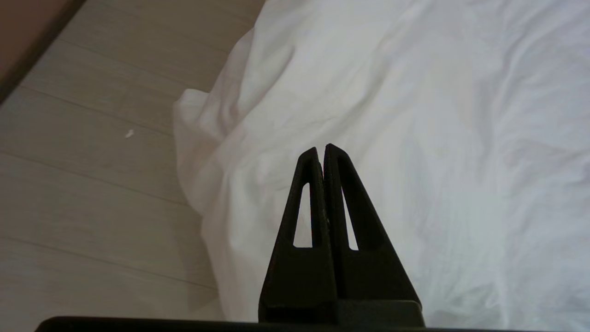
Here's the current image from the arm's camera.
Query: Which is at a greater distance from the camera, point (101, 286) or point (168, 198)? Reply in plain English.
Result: Of point (101, 286) and point (168, 198), the more distant from the viewpoint is point (168, 198).
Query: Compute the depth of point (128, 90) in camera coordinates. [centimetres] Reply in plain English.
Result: In this image, the depth of point (128, 90) is roughly 93.5 centimetres.
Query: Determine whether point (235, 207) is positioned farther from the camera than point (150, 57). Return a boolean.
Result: false
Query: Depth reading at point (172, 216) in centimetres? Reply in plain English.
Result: From the look of it, point (172, 216) is 84.1 centimetres from the camera.
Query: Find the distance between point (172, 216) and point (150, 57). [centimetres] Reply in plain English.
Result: A straight line from point (172, 216) to point (150, 57) would be 55.1 centimetres long.
